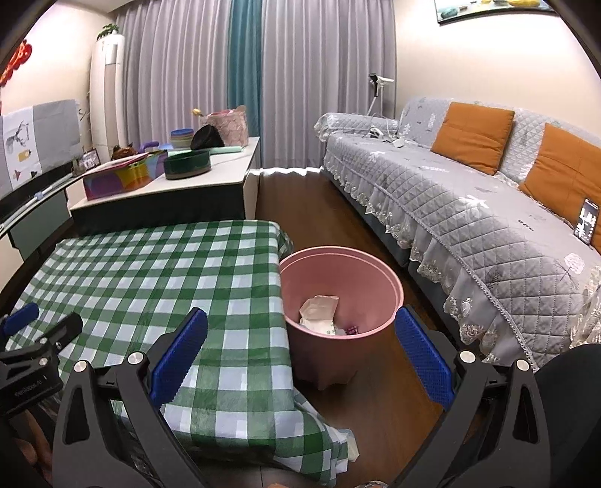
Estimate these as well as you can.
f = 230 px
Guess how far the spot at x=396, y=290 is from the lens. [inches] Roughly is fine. 16 inches
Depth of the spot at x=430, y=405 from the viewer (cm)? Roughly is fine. 42 centimeters
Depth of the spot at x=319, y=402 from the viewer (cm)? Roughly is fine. 46 centimeters
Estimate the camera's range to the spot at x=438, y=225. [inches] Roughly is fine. 22 inches
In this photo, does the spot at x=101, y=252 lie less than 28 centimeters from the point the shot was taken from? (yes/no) No
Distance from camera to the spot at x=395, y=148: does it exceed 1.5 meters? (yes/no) No
